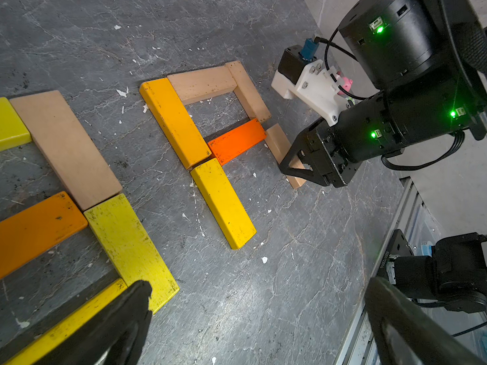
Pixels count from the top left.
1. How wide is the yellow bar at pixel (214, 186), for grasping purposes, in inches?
1.2 in wide.
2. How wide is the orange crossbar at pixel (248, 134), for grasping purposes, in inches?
1.1 in wide.
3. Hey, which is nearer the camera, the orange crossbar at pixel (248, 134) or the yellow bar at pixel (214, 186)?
The yellow bar, I think.
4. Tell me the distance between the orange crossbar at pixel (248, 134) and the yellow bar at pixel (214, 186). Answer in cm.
Just about 8.4 cm.
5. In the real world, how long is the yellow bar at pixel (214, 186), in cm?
around 8.9 cm
